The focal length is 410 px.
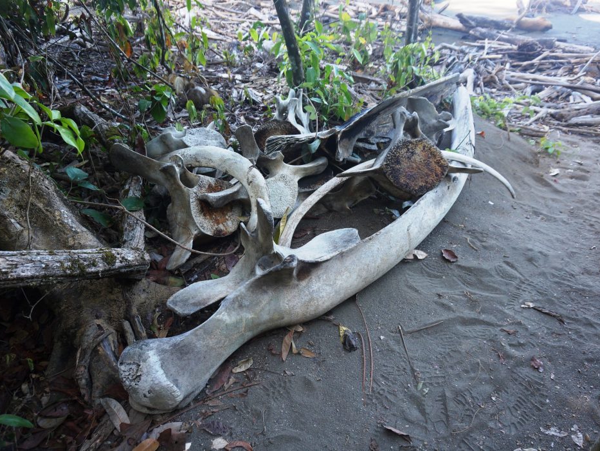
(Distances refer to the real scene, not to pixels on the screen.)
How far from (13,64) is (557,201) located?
4560 millimetres

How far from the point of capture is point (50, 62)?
3440mm

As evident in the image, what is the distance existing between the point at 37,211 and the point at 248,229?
1.18m

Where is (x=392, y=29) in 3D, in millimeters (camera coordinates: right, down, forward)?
(1797, -3798, 7830)

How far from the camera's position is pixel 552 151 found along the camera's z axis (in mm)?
4442

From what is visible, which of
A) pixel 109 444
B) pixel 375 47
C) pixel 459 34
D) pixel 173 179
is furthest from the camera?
pixel 459 34

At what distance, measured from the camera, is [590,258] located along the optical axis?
2.84 m

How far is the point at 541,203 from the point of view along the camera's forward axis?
353 centimetres

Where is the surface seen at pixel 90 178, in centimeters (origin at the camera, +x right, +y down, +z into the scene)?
(-148, -33, 290)

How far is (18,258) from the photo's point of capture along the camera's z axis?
5.12ft

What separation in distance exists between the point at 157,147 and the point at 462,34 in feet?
29.0

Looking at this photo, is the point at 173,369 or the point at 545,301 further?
the point at 545,301

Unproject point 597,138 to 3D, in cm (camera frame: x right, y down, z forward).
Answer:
(366, -106, 492)

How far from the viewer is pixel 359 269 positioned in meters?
2.35

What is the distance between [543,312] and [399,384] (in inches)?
42.2

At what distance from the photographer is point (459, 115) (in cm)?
410

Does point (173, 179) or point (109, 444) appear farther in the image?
point (173, 179)

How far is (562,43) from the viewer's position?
26.9 feet

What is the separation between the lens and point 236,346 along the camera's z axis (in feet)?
6.73

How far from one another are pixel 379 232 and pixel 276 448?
133 centimetres

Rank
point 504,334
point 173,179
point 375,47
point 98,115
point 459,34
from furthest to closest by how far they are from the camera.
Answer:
1. point 459,34
2. point 375,47
3. point 98,115
4. point 173,179
5. point 504,334

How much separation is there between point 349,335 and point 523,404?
0.89 m

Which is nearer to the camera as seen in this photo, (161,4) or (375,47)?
(161,4)
